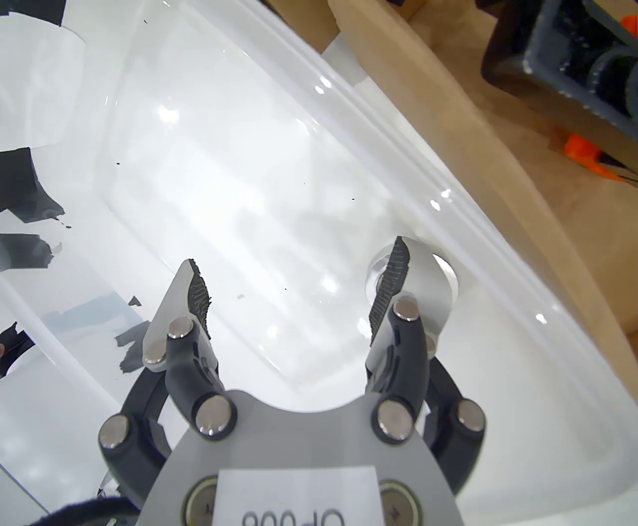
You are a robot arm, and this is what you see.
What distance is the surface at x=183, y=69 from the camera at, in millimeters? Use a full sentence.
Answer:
In camera coordinates, the surface at x=183, y=69 has a depth of 143 millimeters.
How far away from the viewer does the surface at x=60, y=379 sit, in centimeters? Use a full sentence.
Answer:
The distance from the camera to the surface at x=60, y=379 is 27.9 centimeters.
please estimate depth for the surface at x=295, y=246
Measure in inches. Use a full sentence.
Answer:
Along the camera's viewing axis, the surface at x=295, y=246 is 6.4 inches out.
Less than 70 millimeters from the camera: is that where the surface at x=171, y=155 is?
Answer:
no
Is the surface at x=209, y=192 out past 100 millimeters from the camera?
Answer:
yes
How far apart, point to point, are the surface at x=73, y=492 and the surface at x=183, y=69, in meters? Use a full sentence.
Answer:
The real-world distance between the surface at x=73, y=492 and the surface at x=183, y=69 is approximately 0.465 meters.
